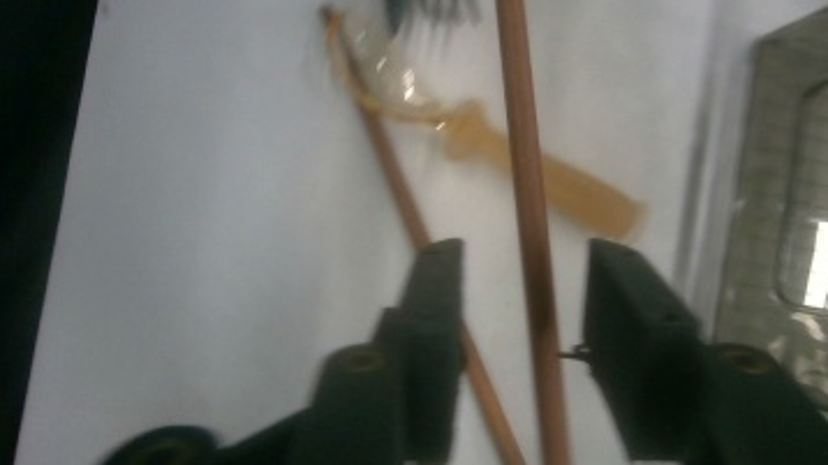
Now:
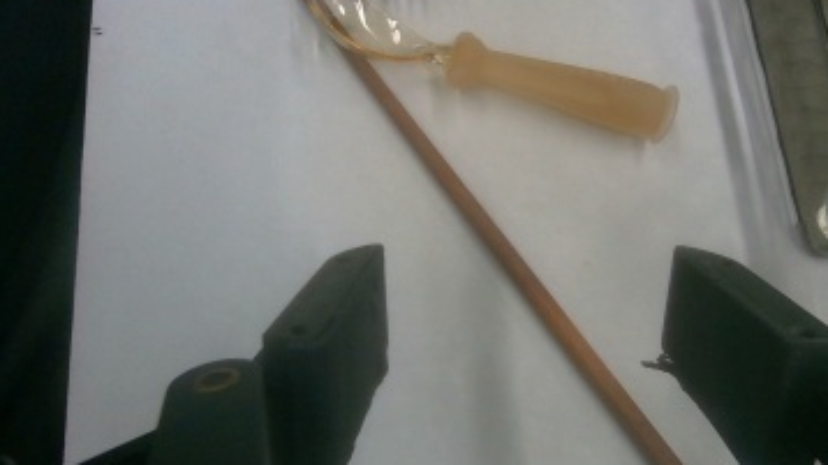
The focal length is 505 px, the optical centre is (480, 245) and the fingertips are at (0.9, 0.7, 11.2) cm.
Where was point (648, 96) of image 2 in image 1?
[622, 208]
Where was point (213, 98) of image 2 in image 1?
[214, 109]
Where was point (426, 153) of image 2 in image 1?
[407, 209]
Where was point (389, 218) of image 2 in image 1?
[359, 265]
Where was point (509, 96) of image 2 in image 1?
[498, 172]
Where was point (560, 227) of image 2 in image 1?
[509, 302]
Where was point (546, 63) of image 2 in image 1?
[541, 154]
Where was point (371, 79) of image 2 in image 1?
[372, 121]
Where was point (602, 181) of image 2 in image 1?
[557, 268]
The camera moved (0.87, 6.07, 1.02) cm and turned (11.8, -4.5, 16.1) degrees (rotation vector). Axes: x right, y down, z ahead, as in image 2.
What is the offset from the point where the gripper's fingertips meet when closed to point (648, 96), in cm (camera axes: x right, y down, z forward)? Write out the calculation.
Same point in image 1: (622, 208)
Lens distortion: small
Corrected for the turn = (622, 208) rotated by (-11.8, 4.5, -16.1) degrees = (663, 267)
Disparity in y = 267 - 96 = 171 px
Pixels from centre = 267 - 245 = 22 px
Depth = (focal length · move down - pixels from centre · move ahead) / disparity = (505 · 6.07 - 22 · 1.02) / 171 = (3065.35 - 22.44) / 171 = 3042.91 / 171 = 17.8 cm
Right of the camera = (x - centre x) · depth / focal length = (648 - 480) · 17.8 / 505 = 5.9 cm
Down from the camera = (y - centre y) · depth / focal length = (96 - 245) · 17.8 / 505 = -5.3 cm
From the fingertips = (right, down, depth) - fingertips = (5.9, -5.3, 17.8) - (0.9, 0.7, 11.2) = (5.0, -6.0, 6.6) cm
Between the fingers? no
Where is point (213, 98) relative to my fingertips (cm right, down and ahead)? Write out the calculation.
Same point in image 1: (214, 109)
Lens distortion: small
Corrected for the turn = (214, 109) rotated by (-11.8, 4.5, -16.1) degrees = (255, 286)
Disparity in y = 286 - 98 = 188 px
Pixels from centre = 286 - 245 = 41 px
Depth = (focal length · move down - pixels from centre · move ahead) / disparity = (505 · 6.07 - 41 · 1.02) / 188 = (3065.35 - 41.82) / 188 = 3023.53 / 188 = 16.1 cm
Right of the camera = (x - centre x) · depth / focal length = (213 - 480) · 16.1 / 505 = -8.5 cm
Down from the camera = (y - centre y) · depth / focal length = (98 - 245) · 16.1 / 505 = -4.7 cm
From the fingertips = (right, down, depth) - fingertips = (-8.5, -4.7, 16.1) - (0.9, 0.7, 11.2) = (-9.4, -5.4, 4.9) cm
Between the fingers? no
